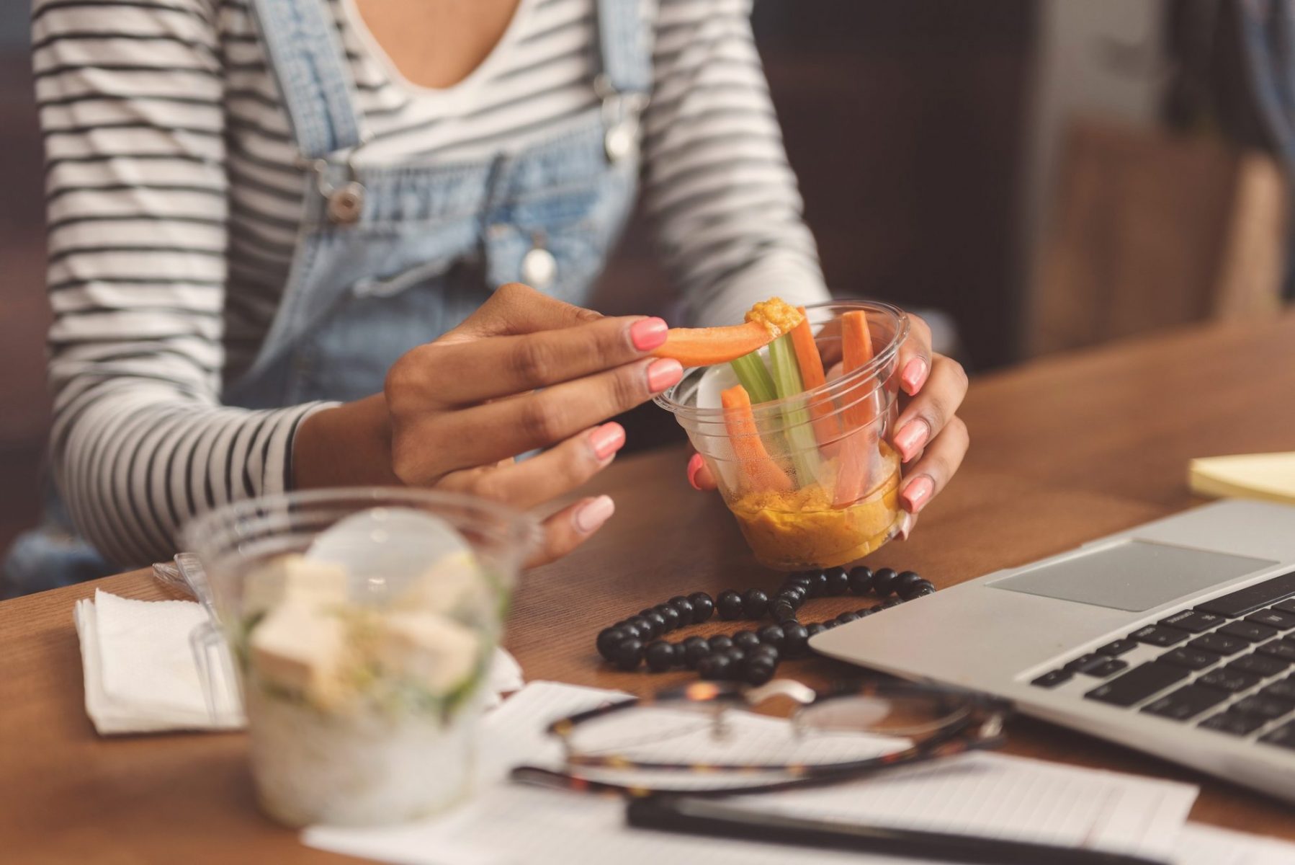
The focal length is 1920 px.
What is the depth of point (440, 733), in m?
0.524
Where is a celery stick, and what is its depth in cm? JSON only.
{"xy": [794, 411], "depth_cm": 67.9}
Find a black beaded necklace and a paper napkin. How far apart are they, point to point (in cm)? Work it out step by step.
Black beaded necklace: at (753, 607), depth ≈ 67.9 cm
Paper napkin: at (167, 668), depth ≈ 61.0 cm
Gap in the image plane ≈ 19.0 cm
Depth gap = 67.9 - 61.0 = 6.9 cm
Straight-line distance = √(gap in the image plane² + depth gap²) = √(19.0² + 6.9²) = 20.2 cm
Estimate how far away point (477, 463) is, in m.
0.644
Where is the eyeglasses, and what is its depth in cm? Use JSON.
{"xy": [762, 742], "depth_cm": 56.9}
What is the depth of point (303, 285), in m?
0.922
